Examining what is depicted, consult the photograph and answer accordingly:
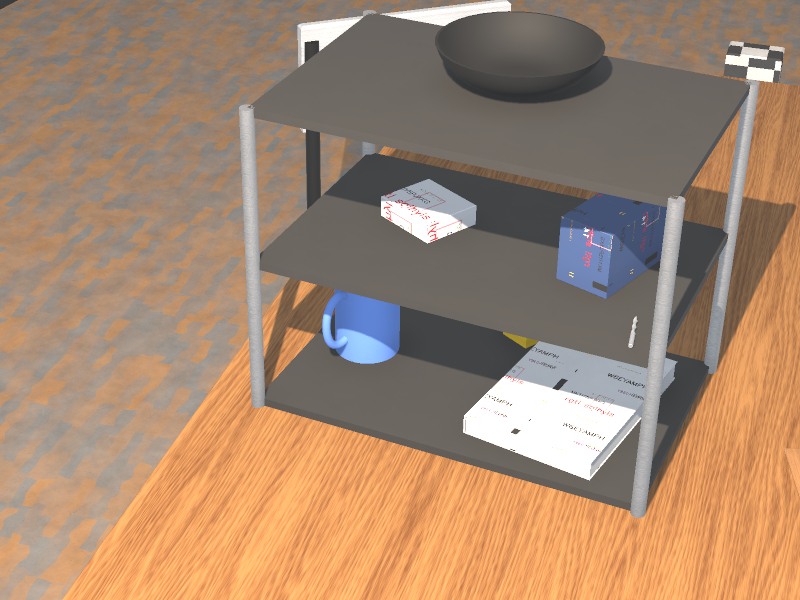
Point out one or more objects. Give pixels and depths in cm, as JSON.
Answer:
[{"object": "bowl", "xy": [519, 52], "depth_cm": 174.0}, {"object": "box", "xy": [609, 243], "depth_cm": 163.5}]

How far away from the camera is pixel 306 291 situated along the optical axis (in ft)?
6.72

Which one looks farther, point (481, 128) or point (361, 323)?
point (361, 323)

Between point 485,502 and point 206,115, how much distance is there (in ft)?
9.78

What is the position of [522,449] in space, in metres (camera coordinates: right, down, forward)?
(0.137, 0.168, 1.739)

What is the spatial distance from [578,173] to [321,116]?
0.28 meters

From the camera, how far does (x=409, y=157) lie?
7.839 feet

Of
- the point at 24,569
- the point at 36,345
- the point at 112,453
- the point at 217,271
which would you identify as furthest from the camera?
the point at 217,271

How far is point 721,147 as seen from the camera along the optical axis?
243.6cm

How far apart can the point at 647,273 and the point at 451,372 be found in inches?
11.40

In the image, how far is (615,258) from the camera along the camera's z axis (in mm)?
1652

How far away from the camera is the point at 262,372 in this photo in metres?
1.80

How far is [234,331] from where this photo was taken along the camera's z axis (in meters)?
3.52

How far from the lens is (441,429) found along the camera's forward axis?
1.78 metres

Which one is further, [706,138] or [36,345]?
[36,345]

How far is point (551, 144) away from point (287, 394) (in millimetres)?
474

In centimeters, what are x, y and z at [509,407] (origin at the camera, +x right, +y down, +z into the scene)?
(12.5, 12.3, 177.5)

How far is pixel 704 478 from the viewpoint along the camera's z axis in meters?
1.73
